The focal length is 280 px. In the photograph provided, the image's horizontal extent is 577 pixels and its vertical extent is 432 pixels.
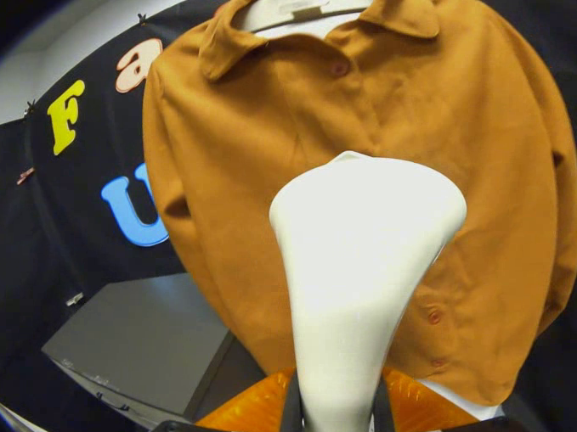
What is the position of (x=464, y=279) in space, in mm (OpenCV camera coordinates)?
(163, 66, 216)

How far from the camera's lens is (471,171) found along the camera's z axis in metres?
0.192

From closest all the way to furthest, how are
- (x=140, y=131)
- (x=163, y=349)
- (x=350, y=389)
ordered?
(x=350, y=389), (x=163, y=349), (x=140, y=131)

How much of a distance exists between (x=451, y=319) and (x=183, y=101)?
369 mm

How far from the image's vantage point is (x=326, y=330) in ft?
0.351

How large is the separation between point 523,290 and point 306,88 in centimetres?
30.4

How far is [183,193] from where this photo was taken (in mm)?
274

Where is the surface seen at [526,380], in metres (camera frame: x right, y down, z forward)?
(0.712, 0.569, 0.462)

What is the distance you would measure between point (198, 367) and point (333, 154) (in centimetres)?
27.3

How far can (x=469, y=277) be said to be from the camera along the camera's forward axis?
214 mm

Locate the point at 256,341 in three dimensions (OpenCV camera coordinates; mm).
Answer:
(-42, 159, 283)

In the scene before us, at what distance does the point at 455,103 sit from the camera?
18.0 cm

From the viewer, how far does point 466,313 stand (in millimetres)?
221

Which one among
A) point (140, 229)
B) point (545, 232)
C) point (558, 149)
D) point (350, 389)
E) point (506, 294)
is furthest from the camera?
point (140, 229)

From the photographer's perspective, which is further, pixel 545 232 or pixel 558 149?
pixel 545 232

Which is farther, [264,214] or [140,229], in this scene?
[140,229]

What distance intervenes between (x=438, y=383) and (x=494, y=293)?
15.6 cm

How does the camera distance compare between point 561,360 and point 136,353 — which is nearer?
point 136,353

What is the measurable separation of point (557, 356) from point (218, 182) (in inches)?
36.50

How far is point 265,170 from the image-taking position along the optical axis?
0.794 feet

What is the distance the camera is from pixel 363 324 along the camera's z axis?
104 mm

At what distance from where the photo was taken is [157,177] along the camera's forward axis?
0.279 m

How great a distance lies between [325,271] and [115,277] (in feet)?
4.184
